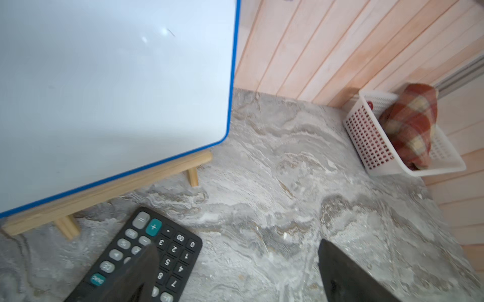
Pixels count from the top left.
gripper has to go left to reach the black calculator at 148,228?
Yes
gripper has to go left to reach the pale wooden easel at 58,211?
Yes
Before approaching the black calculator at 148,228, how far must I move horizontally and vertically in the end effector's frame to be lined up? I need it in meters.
It's 0.132 meters left and 0.118 meters down in the gripper's frame.
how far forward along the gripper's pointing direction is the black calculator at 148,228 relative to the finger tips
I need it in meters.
I'd say 0.117 meters.
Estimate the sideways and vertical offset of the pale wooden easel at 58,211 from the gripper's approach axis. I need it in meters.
Shift 0.192 meters left and 0.044 meters down.
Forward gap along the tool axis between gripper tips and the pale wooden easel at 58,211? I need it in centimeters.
The pale wooden easel at 58,211 is 7.3 centimeters ahead.
